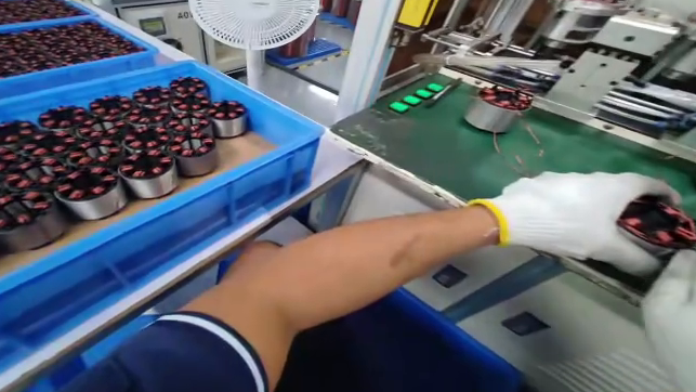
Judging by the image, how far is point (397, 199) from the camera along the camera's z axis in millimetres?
889

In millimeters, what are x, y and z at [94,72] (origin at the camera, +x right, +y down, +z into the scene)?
(-571, -355, 640)

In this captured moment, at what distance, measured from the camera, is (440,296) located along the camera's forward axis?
96.4cm

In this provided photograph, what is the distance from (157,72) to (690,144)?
768mm

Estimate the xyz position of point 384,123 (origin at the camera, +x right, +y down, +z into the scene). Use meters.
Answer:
(0.047, -0.124, 0.431)

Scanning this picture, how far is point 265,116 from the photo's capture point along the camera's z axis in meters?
0.512

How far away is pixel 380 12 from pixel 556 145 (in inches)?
14.56

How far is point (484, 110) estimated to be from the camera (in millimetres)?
441

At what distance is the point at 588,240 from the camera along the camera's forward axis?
30.5 centimetres

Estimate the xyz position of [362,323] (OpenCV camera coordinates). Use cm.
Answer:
(3.1, 44.3, 113.6)

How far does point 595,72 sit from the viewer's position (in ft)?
1.340

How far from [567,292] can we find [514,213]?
507mm

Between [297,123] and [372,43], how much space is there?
0.693ft

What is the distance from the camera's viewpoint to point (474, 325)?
981 mm

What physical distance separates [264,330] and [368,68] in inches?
18.71

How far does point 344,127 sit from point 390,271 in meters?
0.220

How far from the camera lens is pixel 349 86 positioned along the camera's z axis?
589mm

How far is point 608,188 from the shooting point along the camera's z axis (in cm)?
31.1
